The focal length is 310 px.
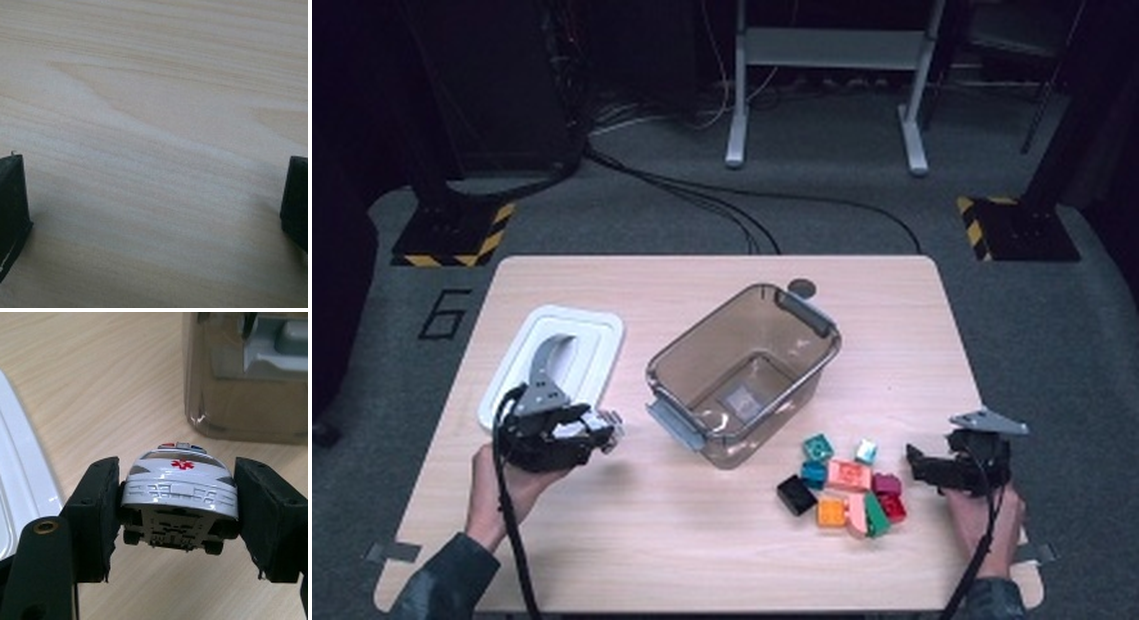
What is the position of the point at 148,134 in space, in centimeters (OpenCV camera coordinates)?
(-0.2, -0.7, 11.6)

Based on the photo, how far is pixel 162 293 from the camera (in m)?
0.091

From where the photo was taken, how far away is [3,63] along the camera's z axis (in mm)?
128

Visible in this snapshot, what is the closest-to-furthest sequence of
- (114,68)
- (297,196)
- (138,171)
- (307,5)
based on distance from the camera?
(297,196), (138,171), (114,68), (307,5)

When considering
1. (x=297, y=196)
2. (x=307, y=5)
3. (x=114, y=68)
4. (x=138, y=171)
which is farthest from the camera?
(x=307, y=5)

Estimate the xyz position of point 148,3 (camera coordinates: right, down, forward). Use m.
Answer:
(-0.003, -0.076, 0.152)

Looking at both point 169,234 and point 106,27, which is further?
point 106,27

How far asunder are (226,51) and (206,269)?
0.094 m

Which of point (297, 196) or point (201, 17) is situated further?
point (201, 17)

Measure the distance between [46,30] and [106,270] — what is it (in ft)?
0.364

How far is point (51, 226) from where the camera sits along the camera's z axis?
0.097 m

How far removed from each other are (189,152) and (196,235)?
30 millimetres

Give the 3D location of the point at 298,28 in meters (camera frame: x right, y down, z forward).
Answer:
(0.068, -0.059, 0.150)

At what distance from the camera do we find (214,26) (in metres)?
0.147

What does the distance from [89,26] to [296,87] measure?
0.315 feet

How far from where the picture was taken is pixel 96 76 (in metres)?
0.128

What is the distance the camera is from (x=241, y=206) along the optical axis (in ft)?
0.346

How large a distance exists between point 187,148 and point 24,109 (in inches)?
2.60

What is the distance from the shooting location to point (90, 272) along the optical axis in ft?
0.301

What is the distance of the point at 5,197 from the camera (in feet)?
0.226

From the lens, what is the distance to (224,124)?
0.121 meters

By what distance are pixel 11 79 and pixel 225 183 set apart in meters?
0.096

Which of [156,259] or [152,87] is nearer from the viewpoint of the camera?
[156,259]
